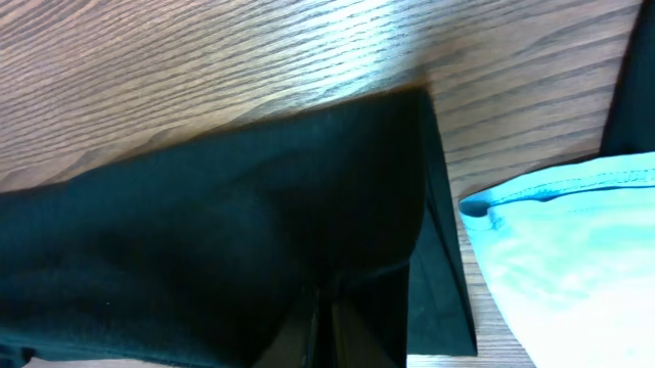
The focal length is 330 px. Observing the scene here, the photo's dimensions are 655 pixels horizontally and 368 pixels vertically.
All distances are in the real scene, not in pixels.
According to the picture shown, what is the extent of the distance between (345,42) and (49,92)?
220 millimetres

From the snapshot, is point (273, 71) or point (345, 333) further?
point (273, 71)

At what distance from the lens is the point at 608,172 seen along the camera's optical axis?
16.1 centimetres

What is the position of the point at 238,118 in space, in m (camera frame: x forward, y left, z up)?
(0.209, 0.054, 0.041)

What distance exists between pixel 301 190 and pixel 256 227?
0.047 meters

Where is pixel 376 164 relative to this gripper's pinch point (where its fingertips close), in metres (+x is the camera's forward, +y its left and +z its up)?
(0.099, -0.030, 0.046)

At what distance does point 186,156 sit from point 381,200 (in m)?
0.135

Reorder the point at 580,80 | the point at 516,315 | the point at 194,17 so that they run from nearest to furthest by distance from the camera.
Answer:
the point at 580,80 < the point at 194,17 < the point at 516,315

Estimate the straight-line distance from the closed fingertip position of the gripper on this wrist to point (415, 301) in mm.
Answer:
151

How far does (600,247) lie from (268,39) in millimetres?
215

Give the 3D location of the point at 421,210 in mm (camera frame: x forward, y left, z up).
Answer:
(195, -57, -16)

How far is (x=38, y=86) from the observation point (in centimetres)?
23.8

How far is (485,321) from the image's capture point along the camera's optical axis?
233 millimetres

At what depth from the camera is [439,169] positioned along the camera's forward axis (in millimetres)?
189

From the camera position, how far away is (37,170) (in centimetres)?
27.9

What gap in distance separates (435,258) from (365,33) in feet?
0.457

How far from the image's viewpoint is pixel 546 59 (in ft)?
0.510

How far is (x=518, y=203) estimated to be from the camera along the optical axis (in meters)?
0.186

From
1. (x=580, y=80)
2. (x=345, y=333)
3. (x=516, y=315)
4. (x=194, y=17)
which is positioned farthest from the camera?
(x=516, y=315)

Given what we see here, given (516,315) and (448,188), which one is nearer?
(448,188)

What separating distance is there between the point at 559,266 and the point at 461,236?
56 mm

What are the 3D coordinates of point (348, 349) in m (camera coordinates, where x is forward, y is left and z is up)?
(0.059, -0.004, -0.030)

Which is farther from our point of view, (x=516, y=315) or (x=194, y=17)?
(x=516, y=315)

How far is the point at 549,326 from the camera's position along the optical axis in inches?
8.36

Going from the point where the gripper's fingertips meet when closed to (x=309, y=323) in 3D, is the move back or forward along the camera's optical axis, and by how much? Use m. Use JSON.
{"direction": "back", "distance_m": 0.026}

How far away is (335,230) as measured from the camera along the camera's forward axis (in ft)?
0.704

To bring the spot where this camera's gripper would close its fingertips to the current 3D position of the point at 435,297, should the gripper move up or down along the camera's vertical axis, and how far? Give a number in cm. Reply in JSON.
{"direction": "down", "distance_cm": 4.2}
